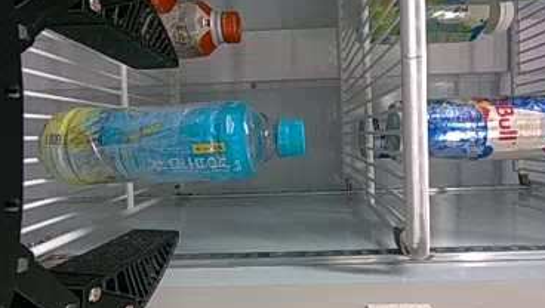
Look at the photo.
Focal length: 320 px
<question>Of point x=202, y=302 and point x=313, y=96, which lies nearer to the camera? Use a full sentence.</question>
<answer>Of point x=202, y=302 and point x=313, y=96, nearest the camera position is point x=202, y=302.</answer>
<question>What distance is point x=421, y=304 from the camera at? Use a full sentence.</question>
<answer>Relative to the camera, point x=421, y=304 sits at a depth of 17.1 cm.</answer>
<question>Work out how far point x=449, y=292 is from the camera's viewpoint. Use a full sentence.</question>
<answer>Judging by eye, point x=449, y=292 is 18.7 cm from the camera.</answer>
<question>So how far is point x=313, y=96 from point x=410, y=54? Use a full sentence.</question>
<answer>Point x=410, y=54 lies at a distance from point x=313, y=96 of about 34.3 cm.</answer>
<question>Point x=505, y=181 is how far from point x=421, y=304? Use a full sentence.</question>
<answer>The distance from point x=421, y=304 to point x=505, y=181 is 46.8 cm.</answer>
